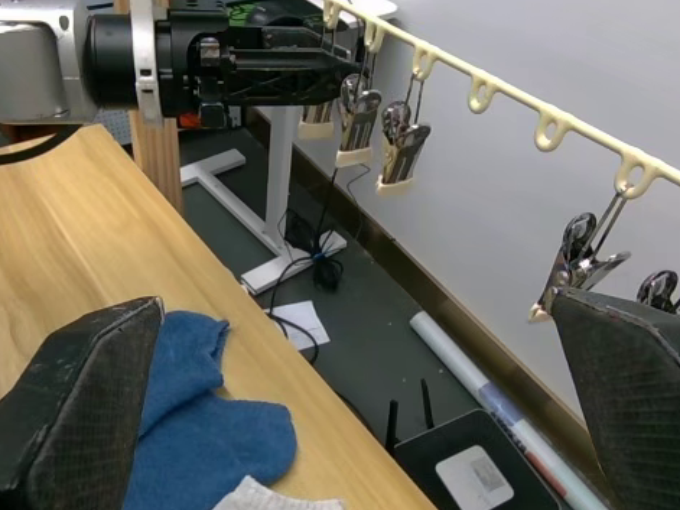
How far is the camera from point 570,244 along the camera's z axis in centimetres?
27.0

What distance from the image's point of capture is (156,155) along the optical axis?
0.638m

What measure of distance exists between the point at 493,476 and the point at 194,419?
2.581 ft

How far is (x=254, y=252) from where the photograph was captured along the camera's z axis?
4.642ft

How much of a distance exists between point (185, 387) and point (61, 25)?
26.0 centimetres

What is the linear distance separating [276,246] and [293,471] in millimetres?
1027

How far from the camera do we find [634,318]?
0.082 m

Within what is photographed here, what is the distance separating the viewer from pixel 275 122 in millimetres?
1229

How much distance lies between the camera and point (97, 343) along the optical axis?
0.075 metres

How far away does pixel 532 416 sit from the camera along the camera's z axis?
47.12 inches

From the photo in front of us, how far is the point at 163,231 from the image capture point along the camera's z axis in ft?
1.851

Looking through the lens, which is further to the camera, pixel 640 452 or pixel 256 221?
pixel 256 221

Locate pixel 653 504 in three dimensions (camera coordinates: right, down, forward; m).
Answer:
(0.042, 0.034, 0.078)

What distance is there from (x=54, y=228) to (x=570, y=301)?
0.554m

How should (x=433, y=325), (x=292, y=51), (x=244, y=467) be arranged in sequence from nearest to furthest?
(x=292, y=51) → (x=244, y=467) → (x=433, y=325)

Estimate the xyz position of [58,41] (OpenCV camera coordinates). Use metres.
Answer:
(-0.141, -0.107, 0.274)

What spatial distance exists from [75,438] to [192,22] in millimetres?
276

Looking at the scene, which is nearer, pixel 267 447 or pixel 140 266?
pixel 267 447

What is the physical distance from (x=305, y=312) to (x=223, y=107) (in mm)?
1002

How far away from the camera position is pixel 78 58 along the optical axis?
11.11 inches

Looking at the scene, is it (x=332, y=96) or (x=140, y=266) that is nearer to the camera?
(x=332, y=96)

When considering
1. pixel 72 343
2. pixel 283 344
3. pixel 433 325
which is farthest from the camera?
pixel 433 325

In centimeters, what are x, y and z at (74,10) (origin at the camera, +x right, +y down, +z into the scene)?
(-13.4, -12.3, 27.6)
